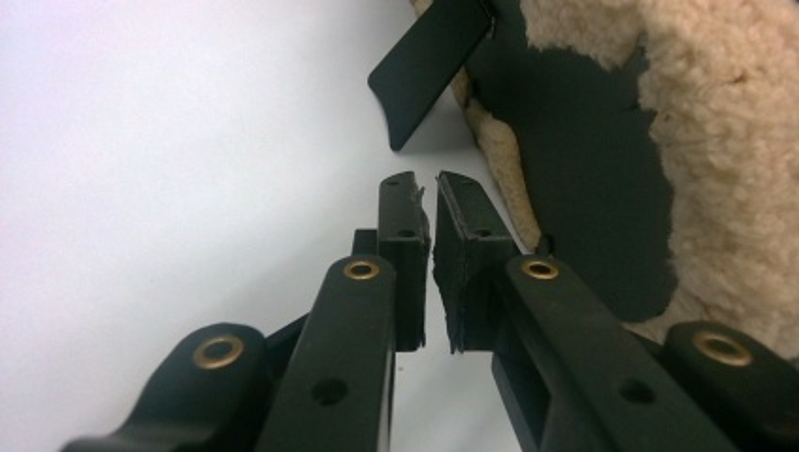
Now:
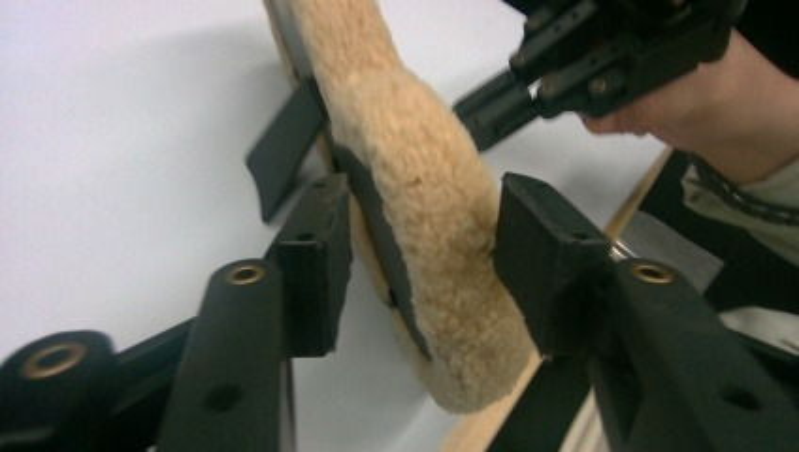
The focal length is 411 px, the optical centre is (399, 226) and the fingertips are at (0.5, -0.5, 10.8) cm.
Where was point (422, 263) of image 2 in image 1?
[743, 194]
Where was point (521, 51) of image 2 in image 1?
out of view
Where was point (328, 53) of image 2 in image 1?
out of view
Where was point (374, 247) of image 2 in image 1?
[526, 185]
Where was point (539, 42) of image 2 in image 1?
out of view
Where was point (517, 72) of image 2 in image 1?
out of view
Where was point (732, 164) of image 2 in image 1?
out of view
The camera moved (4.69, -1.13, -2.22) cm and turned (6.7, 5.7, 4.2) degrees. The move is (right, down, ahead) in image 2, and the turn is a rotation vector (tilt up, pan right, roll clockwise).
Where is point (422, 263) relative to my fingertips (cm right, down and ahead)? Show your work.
In image 1: (743, 194)
Lens distortion: small
Without the rotation = (743, 194) rotated by (-6.7, -5.7, -4.2) degrees = (676, 221)
Shift in x = 676 - 422 = 254 px
Pixels from centre = 676 - 399 = 277 px
Depth = (focal length * move right - pixels from centre * move ahead) / shift = (411 * 4.69 - 277 * (-2.22)) / 254 = (1927.59 - (-614.94)) / 254 = 2542.53 / 254 = 10.0 cm
Right of the camera = (x - centre x) * depth / focal length = (422 - 399) * 10.0 / 411 = 0.6 cm
Down from the camera = (y - centre y) * depth / focal length = (263 - 226) * 10.0 / 411 = 0.9 cm
Offset = (right, down, depth) - fingertips = (0.6, 0.9, 10.0) - (0.5, -0.5, 10.8) = (0.1, 1.4, -0.8) cm
Between the fingers? maybe
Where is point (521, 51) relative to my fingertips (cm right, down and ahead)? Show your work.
In image 1: out of view, so can't triangulate
Estimated depth ≈ 22.4 cm
Right of the camera = (x - centre x) * depth / focal length = (521 - 399) * 22.4 / 411 = 6.6 cm
Down from the camera = (y - centre y) * depth / focal length = (51 - 226) * 22.4 / 411 = -9.5 cm
Offset = (right, down, depth) - fingertips = (6.6, -9.5, 22.4) - (0.5, -0.5, 10.8) = (6.1, -9.0, 11.6) cm
Between the fingers? no
